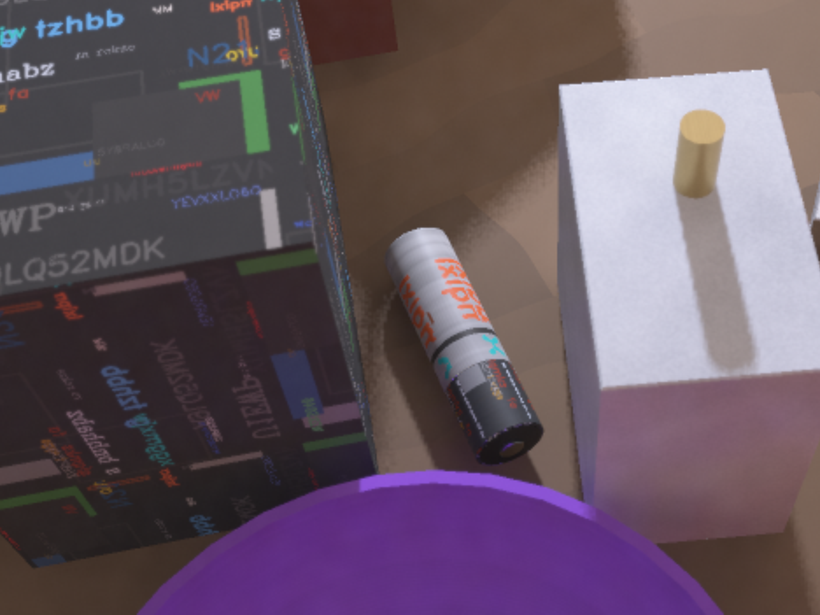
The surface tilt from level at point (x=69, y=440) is 90°.
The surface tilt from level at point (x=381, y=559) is 49°.
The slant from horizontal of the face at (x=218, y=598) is 63°.
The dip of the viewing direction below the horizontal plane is 57°.
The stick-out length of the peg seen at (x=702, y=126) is 1.7 cm.
